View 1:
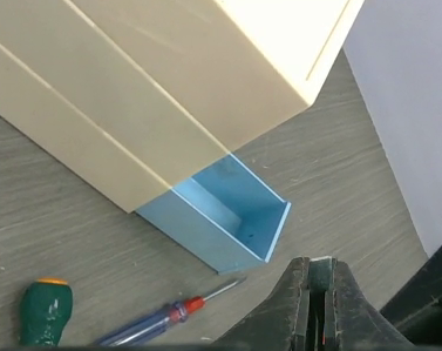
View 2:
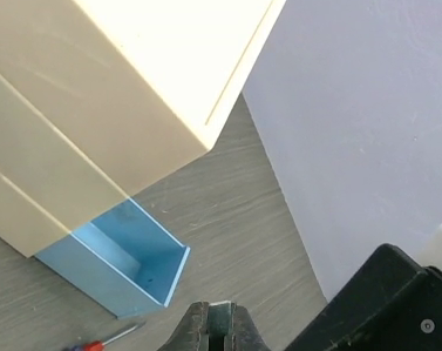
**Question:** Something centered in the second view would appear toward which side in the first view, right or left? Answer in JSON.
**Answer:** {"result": "right"}

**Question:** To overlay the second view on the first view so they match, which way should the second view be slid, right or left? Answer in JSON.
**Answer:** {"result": "right"}

